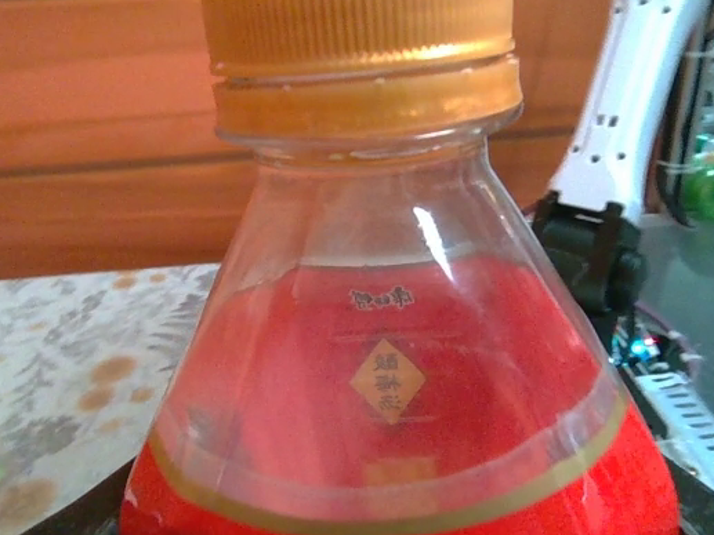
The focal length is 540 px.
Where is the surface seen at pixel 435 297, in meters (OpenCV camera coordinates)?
(0.010, 0.004, 0.066)

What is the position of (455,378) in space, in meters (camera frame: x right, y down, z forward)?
(0.012, 0.013, 0.063)

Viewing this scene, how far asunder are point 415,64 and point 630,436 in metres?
0.05

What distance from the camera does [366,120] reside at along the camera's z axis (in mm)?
63

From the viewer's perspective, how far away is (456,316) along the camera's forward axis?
0.214ft

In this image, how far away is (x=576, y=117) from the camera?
682mm

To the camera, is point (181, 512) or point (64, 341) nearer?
point (181, 512)

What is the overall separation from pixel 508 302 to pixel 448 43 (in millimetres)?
33

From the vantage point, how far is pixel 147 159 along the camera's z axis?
683 millimetres

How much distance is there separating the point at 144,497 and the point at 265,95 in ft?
0.16

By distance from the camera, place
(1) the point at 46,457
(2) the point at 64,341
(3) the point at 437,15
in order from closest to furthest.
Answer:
(3) the point at 437,15, (1) the point at 46,457, (2) the point at 64,341

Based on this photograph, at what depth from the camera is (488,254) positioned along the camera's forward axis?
0.07 m

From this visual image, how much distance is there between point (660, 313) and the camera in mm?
526

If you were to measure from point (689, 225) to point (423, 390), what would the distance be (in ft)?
2.48

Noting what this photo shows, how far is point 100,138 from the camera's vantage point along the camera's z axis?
0.67 metres

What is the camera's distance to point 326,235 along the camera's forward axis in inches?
2.71

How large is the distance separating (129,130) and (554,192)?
51.6 centimetres

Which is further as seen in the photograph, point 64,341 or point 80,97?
point 80,97

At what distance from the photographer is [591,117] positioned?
0.38 meters

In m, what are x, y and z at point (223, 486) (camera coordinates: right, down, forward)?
(-0.015, 0.025, 0.064)

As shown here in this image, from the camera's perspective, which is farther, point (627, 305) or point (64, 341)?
point (64, 341)

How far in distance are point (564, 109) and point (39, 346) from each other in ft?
2.18

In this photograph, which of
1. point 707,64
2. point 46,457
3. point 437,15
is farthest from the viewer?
point 707,64
